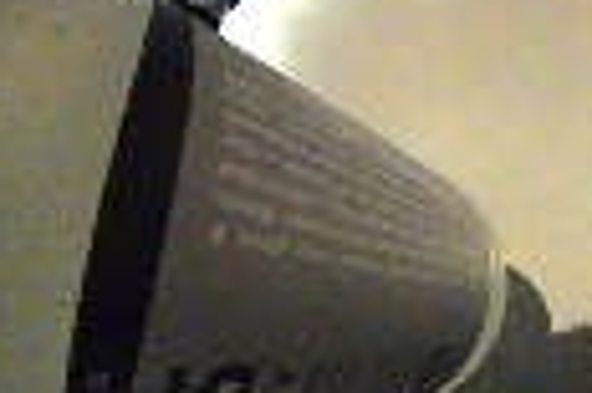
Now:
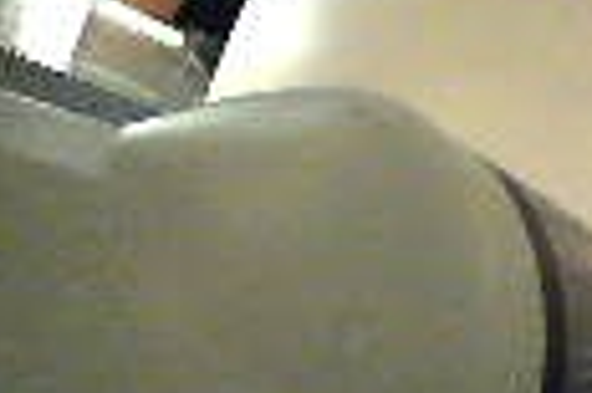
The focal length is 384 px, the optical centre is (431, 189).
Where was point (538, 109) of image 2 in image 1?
[491, 155]
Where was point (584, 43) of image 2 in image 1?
[532, 90]
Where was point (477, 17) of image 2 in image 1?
[433, 63]
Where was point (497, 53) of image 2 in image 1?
[453, 99]
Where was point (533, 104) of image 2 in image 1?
[486, 150]
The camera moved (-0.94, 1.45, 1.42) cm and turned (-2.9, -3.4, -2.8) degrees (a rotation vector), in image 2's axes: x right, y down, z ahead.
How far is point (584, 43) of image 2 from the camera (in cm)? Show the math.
Same point in image 1: (532, 90)
Lens distortion: too large to triangulate
Estimated depth ≈ 19.6 cm
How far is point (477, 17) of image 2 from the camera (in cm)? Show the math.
Same point in image 1: (433, 63)
Lens distortion: too large to triangulate
Estimated depth ≈ 26.1 cm
